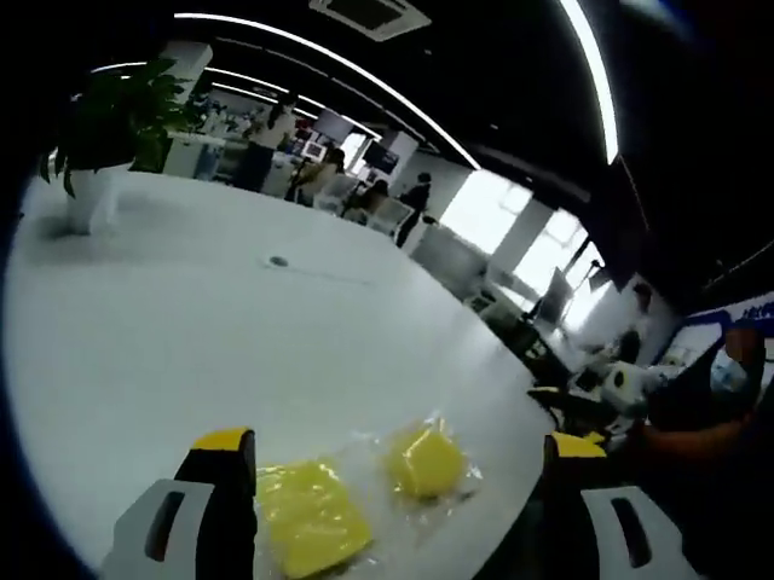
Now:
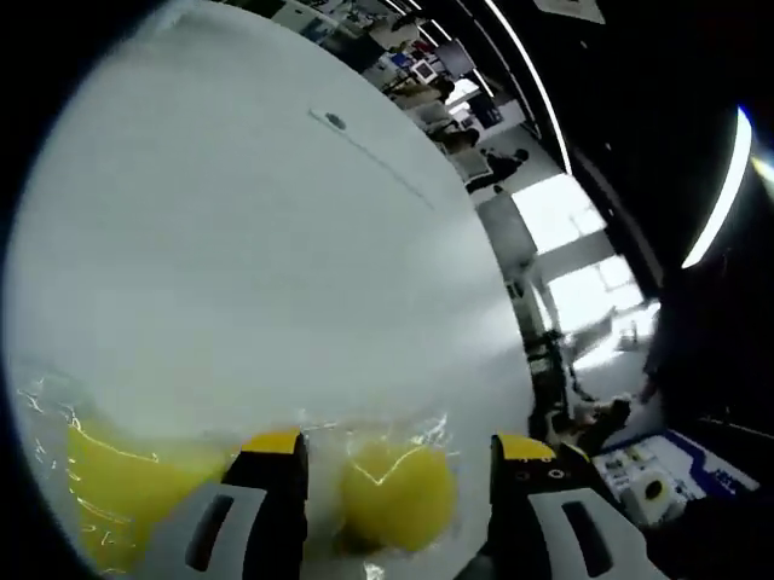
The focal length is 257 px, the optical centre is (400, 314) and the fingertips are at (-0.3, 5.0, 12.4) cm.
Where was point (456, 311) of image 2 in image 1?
[428, 351]
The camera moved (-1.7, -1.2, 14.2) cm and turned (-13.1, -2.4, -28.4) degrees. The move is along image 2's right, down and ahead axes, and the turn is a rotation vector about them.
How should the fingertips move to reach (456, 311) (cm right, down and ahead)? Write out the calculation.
Match in image 1: (428, 351)
Lens distortion: small
Corrected for the turn = (428, 351) rotated by (13.1, 2.4, 28.4) degrees = (432, 306)
Disparity in x = 432 - 456 = -24 px
Pixels from centre = 432 - 400 = 32 px
Depth = (focal length × move right - pixels from centre × move ahead) / disparity = (257 × (-1.7) - 32 × 14.2) / (-24) = (-436.9 - 454.4) / (-24) = -891.3 / (-24) = 37.1 cm
Right of the camera ≈ 8.3 cm
Down from the camera ≈ -0.5 cm
Offset = (right, down, depth) - fingertips = (8.3, -0.5, 37.1) - (-0.3, 5.0, 12.4) = (8.6, -5.5, 24.7) cm
Would the fingertips close on that exact spot? no
